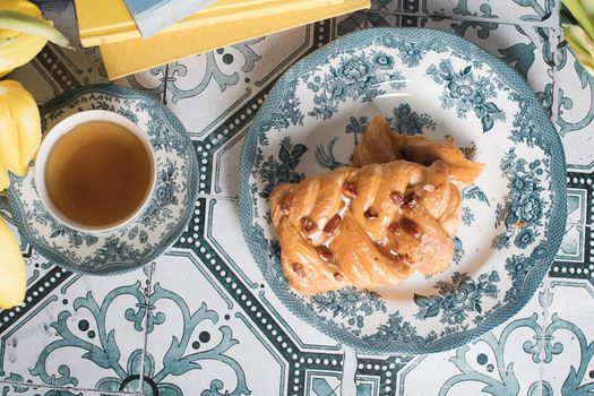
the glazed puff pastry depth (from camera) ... 34.6 inches
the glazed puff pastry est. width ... 4.0 inches
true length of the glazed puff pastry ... 5.7 inches
